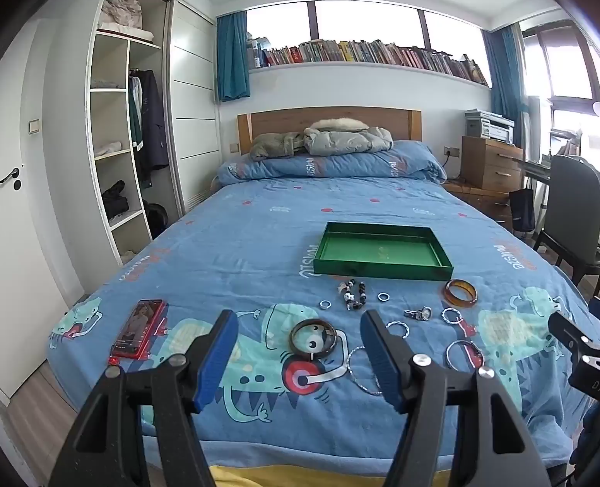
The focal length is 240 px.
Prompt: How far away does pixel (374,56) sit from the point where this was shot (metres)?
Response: 1.48 m

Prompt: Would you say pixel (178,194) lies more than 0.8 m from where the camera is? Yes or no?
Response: Yes

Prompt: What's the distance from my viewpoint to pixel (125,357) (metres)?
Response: 0.30 m

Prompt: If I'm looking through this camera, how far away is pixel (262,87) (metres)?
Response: 1.71 m

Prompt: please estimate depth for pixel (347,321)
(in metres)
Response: 0.37 m

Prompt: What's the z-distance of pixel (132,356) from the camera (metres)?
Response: 0.30 m

